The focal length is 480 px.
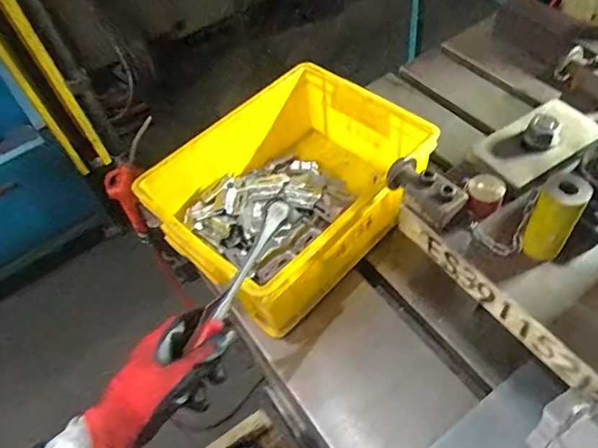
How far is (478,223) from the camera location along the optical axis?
21.25 inches

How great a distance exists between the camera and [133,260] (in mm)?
2004

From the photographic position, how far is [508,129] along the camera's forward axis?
58.4 cm

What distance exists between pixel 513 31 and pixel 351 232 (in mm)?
583

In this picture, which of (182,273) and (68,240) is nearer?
(182,273)

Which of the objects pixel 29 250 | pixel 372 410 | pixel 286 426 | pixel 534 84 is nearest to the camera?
pixel 372 410

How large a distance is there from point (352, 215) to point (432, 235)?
97 mm

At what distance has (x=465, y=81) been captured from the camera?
88.1 centimetres

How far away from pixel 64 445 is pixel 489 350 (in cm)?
46.5

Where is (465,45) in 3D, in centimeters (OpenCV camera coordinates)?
(32.7, -35.0, 92.9)

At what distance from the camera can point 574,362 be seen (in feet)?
1.456

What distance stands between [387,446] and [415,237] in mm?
239

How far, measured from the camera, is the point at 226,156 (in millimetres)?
723

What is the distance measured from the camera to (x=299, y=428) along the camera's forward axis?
0.800 m

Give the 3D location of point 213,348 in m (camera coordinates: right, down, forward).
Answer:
(-0.073, 0.107, 0.419)

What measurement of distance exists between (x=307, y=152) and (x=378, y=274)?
26.1 centimetres

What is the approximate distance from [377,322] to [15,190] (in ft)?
5.152

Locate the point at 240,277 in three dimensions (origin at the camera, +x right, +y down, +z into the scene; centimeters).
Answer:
(-5.4, 5.0, 45.3)

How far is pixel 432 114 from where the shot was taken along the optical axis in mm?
832

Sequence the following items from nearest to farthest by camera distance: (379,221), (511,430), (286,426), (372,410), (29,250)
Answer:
1. (511,430)
2. (372,410)
3. (379,221)
4. (286,426)
5. (29,250)

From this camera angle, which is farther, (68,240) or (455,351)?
(68,240)

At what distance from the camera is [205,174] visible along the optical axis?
0.712m

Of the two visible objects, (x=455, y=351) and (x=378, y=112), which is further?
(x=378, y=112)
